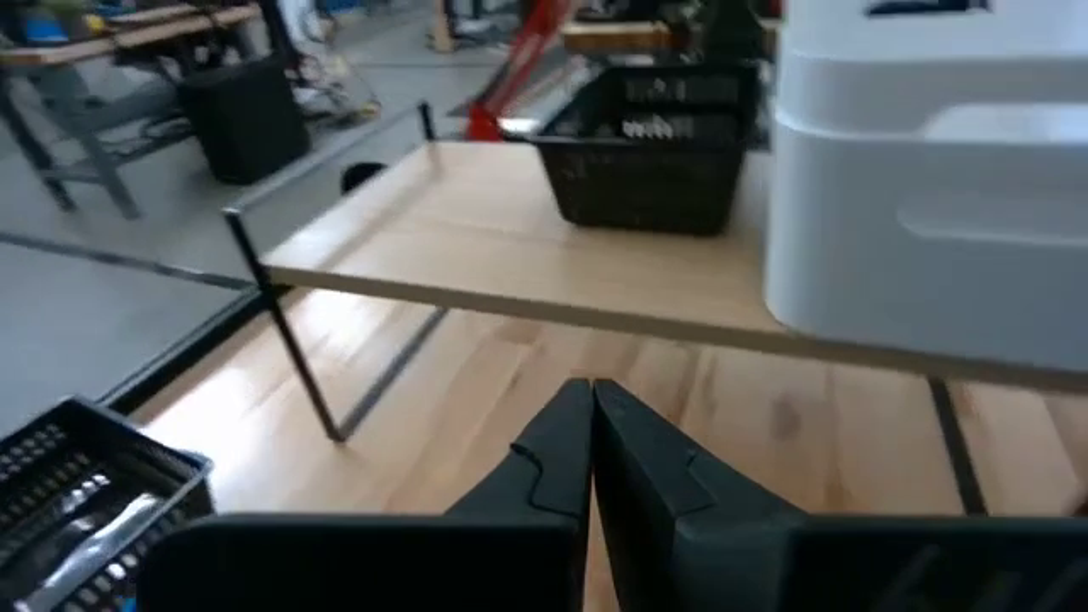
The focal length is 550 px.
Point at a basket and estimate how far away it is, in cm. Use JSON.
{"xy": [643, 143], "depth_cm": 26.9}
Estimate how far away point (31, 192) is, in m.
3.308
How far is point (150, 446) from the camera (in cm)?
33.6
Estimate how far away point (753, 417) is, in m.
0.371
